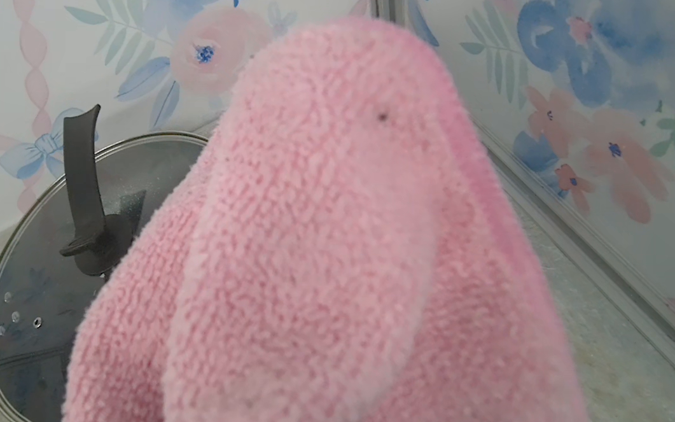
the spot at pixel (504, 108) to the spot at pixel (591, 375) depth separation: 5.3 inches.
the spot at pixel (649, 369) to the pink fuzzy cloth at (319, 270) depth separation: 12.6 inches.
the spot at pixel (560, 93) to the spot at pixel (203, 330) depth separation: 14.7 inches.
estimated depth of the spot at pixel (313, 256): 2.9 inches.
